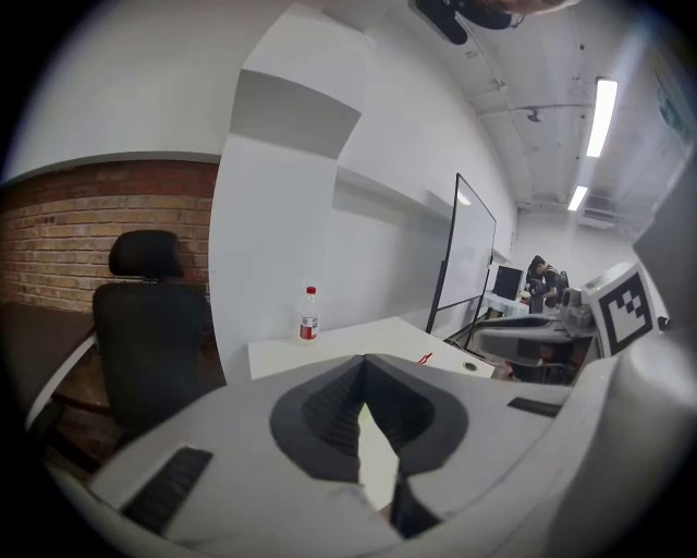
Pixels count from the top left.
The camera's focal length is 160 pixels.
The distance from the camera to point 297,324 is 0.620m.
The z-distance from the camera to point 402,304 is 1.256m.
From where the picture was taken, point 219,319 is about 0.464m away.
